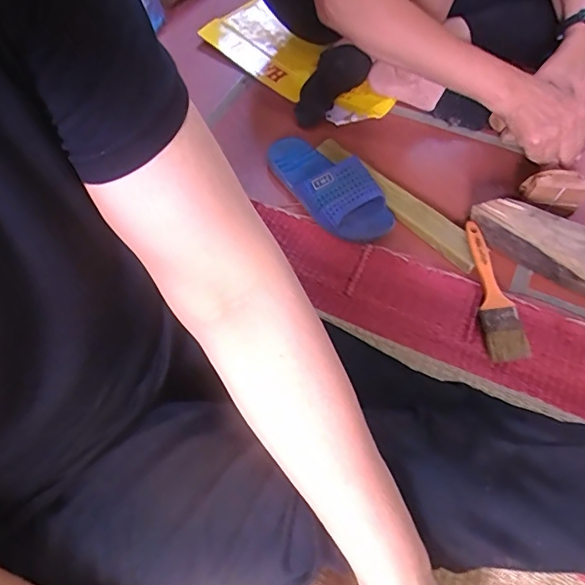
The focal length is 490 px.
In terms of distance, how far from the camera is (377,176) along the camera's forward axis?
679 mm

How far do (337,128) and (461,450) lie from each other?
543 millimetres

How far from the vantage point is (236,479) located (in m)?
0.338

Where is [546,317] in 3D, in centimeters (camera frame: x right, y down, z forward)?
(30.8, 3.1, 58.8)

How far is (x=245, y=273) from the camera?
28.6 centimetres

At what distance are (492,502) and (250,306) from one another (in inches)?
8.30

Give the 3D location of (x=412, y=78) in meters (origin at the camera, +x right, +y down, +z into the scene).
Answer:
(0.178, -0.317, 0.719)

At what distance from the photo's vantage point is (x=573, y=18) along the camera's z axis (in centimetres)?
63.2

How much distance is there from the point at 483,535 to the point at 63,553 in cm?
28.3

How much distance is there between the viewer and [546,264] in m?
0.600

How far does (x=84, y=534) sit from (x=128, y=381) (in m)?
0.107

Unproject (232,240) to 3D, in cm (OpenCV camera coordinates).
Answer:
(-3.4, -2.9, 27.4)

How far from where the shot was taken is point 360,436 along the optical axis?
303 mm

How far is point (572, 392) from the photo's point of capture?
0.537m

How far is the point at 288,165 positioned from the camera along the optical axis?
68.8 cm

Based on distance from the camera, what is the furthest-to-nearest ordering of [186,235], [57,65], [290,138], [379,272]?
1. [290,138]
2. [379,272]
3. [186,235]
4. [57,65]

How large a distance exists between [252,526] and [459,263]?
424 mm

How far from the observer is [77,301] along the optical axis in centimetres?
27.1

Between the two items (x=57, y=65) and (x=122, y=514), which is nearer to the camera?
(x=57, y=65)

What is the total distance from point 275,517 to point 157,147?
249 millimetres

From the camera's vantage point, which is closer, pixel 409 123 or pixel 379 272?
pixel 379 272

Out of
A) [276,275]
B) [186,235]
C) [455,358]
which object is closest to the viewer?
[186,235]

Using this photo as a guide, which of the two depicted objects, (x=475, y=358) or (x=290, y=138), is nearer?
(x=475, y=358)
